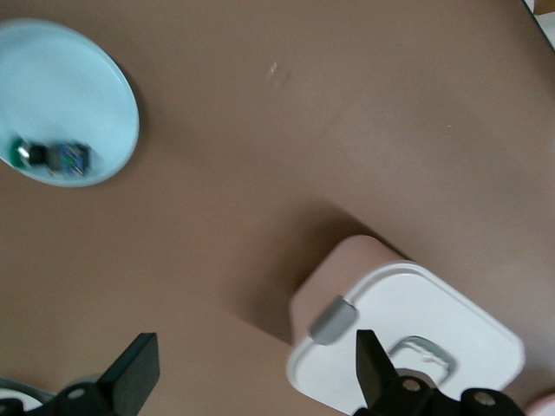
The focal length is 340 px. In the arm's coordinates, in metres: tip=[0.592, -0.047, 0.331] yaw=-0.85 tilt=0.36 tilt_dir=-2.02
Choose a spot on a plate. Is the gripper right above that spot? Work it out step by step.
Plate: at (64, 91)
Where the gripper would land: (237, 160)
Offset right in the picture ≈ -0.203 m
Offset up in the picture ≈ 0.097 m
Picture right, in the arm's axes = (cos(yaw), sin(yaw)) = (cos(-0.85), sin(-0.85)) = (0.660, -0.751)
Picture up, in the arm's axes = (-sin(yaw), cos(yaw)) = (0.751, 0.660)
Move = offset right × picture right + offset up × picture up = -0.203 × (0.660, -0.751) + 0.097 × (0.751, 0.660) = (-0.061, 0.216) m
Goal = tip + move = (0.592, -0.047) + (-0.061, 0.216) = (0.531, 0.169) m
Distance to move = √((-0.061)² + 0.216²) = 0.224 m
Lined up (within 0.02 m)? 0.224 ≥ 0.02, so no
